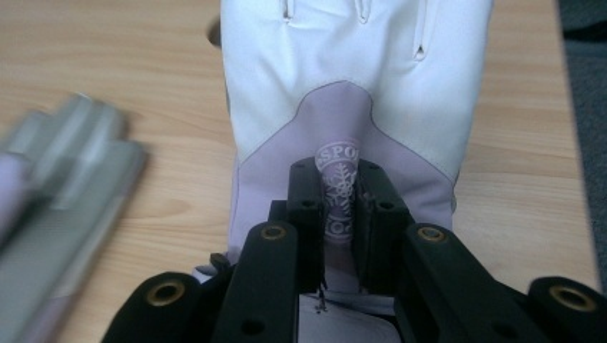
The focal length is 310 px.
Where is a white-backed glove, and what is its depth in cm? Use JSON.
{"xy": [352, 72], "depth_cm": 11.2}
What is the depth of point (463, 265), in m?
0.061
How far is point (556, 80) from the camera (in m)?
0.203
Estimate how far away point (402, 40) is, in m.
0.120
